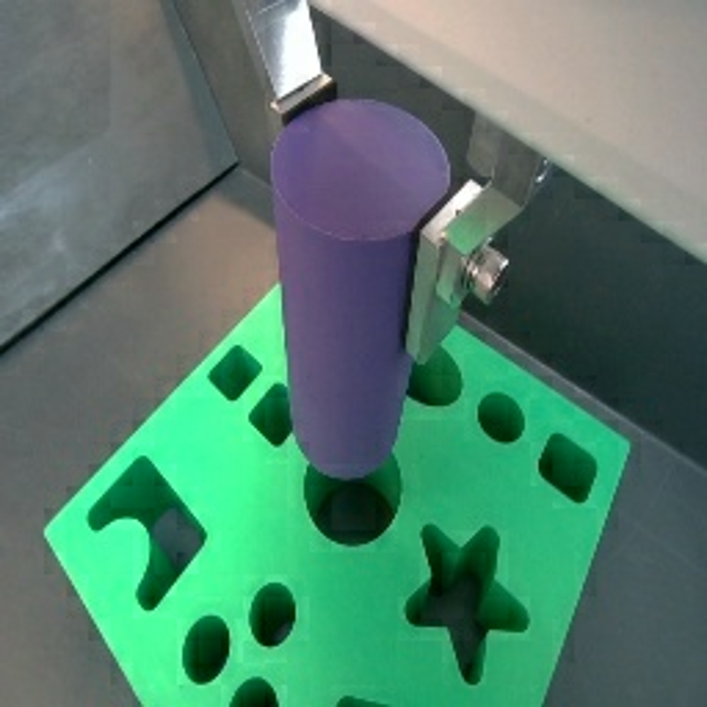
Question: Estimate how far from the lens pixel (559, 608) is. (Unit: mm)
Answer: 198mm

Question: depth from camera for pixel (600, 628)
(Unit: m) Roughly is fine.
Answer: 0.24m

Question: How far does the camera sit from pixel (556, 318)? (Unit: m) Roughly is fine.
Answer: 0.31m

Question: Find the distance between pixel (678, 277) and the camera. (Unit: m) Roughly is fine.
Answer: 0.26m

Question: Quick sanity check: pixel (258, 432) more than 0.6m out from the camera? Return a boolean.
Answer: False

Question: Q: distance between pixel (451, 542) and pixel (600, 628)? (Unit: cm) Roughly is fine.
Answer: 10cm

